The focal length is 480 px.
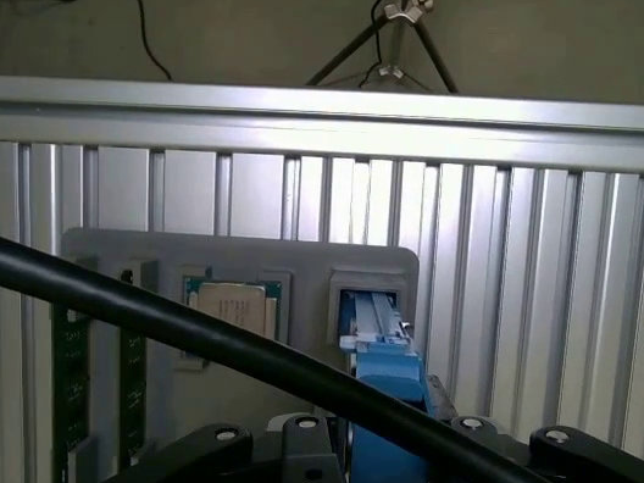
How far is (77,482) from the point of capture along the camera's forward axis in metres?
0.266

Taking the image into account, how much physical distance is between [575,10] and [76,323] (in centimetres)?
121.5

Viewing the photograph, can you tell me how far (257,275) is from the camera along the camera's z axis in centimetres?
26.6

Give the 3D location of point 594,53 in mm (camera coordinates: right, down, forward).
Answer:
(618, -428, 1077)

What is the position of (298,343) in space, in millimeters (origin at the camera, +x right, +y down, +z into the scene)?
(-13, 58, 270)

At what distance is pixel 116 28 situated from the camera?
1136 mm

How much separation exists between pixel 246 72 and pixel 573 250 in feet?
3.245

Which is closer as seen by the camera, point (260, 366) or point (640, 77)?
point (260, 366)

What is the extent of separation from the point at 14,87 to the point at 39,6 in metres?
1.076

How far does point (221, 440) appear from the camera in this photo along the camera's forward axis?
99 mm

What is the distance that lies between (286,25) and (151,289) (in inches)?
38.98

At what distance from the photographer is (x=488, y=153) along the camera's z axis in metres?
0.268

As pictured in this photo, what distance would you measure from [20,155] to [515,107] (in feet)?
0.936

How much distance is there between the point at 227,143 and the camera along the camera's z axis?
0.911ft

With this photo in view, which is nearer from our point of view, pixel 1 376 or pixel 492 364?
pixel 492 364

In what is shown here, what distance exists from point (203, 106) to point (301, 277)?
4.38 inches

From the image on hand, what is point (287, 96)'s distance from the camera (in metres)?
0.274

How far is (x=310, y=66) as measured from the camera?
1.110m

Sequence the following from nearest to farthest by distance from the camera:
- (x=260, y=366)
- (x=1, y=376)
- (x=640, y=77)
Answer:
1. (x=260, y=366)
2. (x=1, y=376)
3. (x=640, y=77)

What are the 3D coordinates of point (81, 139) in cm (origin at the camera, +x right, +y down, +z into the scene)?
(-13.8, -5.8, 28.3)

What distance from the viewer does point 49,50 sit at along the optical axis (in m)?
1.144

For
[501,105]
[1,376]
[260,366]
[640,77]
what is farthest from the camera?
[640,77]

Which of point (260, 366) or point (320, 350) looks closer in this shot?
point (260, 366)
